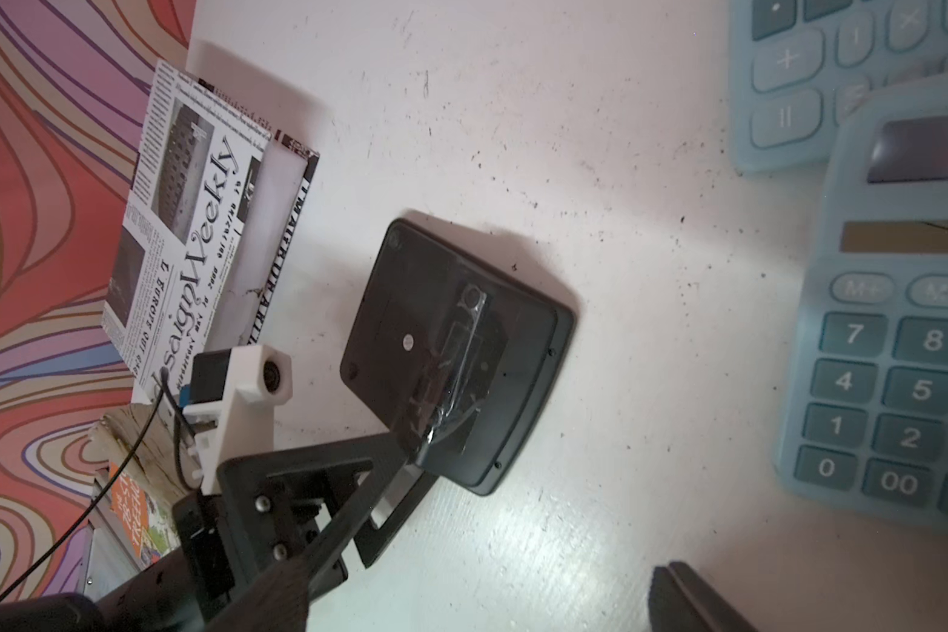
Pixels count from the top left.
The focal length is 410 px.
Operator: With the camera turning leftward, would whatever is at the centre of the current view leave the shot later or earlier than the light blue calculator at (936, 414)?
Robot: Later
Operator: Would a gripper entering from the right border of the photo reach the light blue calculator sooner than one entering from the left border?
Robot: Yes
